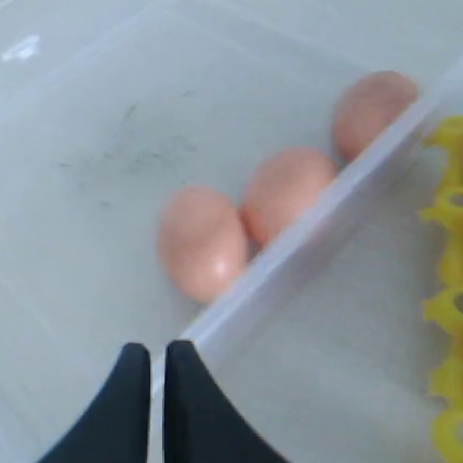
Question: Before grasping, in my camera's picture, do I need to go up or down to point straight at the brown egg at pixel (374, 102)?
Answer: up

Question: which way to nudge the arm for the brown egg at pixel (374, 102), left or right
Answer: right

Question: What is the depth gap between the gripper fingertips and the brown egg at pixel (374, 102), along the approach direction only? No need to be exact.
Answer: 170 millimeters

